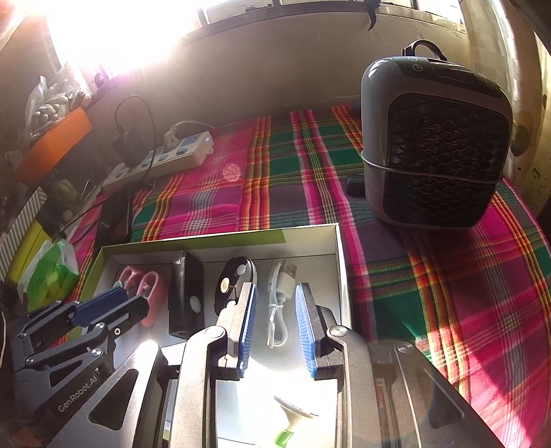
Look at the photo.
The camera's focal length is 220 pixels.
The distance separating the surface at (379, 211) and the surface at (256, 136) is roughly 24.8 cm.
The surface at (230, 406) is at a depth of 10.5 cm.
The distance between the lens and the surface at (229, 347) is 7.2 cm.
The surface at (360, 352) is at a depth of 6.3 cm.
